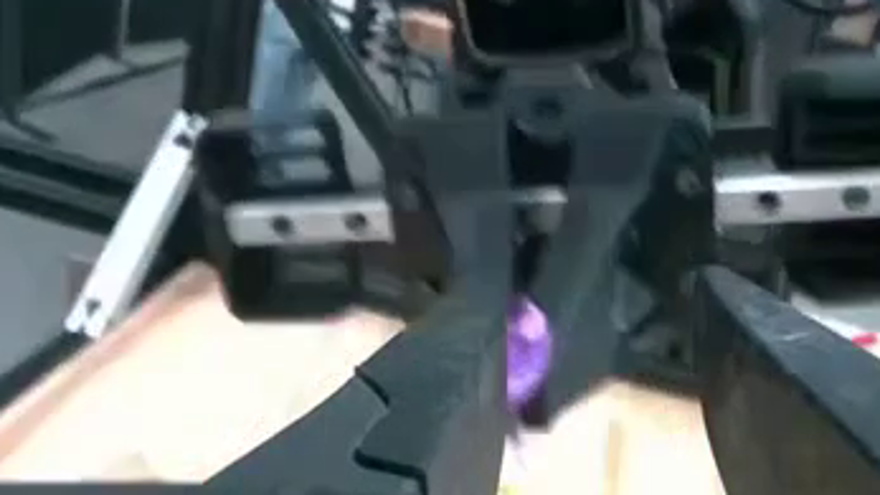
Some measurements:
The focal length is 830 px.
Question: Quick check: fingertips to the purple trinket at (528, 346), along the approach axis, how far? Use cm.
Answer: Around 1.4 centimeters to go.

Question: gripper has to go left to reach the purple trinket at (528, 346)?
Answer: Yes.

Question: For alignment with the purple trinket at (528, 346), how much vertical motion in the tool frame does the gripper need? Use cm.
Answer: I'd say 1.4 centimeters down.

